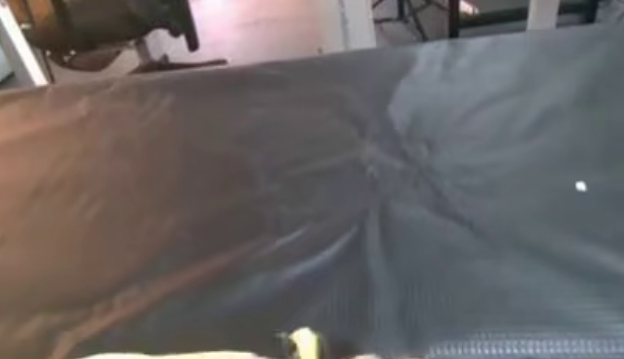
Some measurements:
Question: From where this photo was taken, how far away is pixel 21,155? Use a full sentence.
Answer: Pixel 21,155 sits 413 mm from the camera.

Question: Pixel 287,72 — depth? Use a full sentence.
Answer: Pixel 287,72 is at a depth of 441 mm.

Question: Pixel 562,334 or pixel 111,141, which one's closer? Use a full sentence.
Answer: In the depth comparison of pixel 111,141 and pixel 562,334, the closer one is pixel 562,334.

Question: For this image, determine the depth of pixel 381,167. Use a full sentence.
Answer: The range from the camera to pixel 381,167 is 321 mm.

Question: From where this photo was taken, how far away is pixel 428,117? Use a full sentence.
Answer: The range from the camera to pixel 428,117 is 356 mm.

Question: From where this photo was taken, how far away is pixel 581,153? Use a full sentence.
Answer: Measured from the camera, pixel 581,153 is 301 mm away.

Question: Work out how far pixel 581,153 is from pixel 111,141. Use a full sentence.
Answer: Going straight from pixel 581,153 to pixel 111,141 covers 328 mm.

